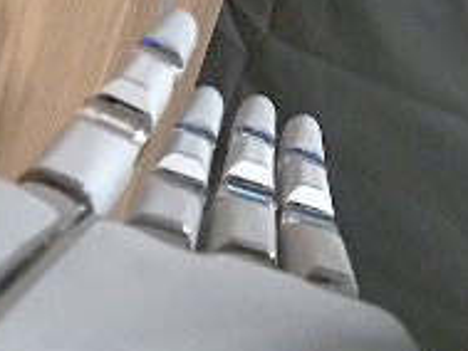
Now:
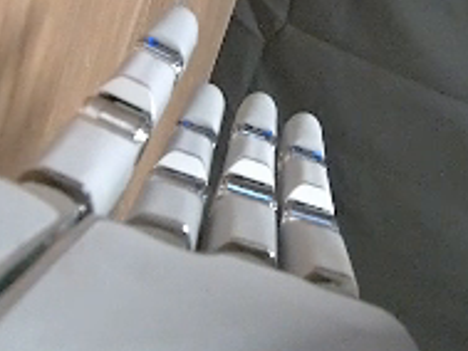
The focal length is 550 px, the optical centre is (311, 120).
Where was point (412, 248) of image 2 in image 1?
[394, 253]
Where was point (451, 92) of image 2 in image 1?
[430, 100]
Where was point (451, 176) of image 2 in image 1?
[431, 182]
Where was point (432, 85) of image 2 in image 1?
[410, 93]
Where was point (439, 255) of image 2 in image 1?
[421, 260]
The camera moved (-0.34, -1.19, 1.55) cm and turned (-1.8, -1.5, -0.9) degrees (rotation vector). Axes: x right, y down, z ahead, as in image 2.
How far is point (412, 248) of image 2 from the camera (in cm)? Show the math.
Same point in image 1: (394, 253)
Lens distortion: small, but non-square pixels can throw off triangulation
Depth by eye ~ 69.6 cm
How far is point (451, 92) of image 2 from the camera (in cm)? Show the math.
Same point in image 1: (430, 100)
Lens distortion: small
Corrected for the turn = (430, 100) rotated by (1.8, 1.5, 0.9) degrees = (446, 85)
Shift in y = 85 - 92 = -7 px, too small to triangulate
Depth by eye ~ 67.4 cm
